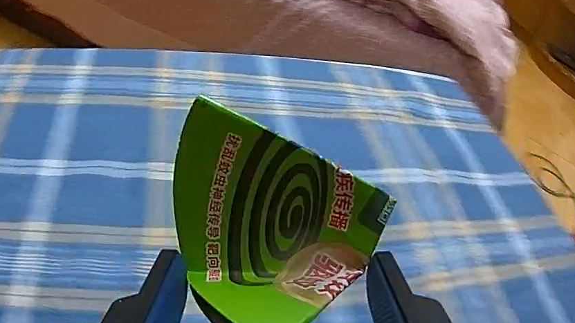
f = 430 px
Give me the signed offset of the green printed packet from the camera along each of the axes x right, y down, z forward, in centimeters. (-0.1, 2.3, 12.4)
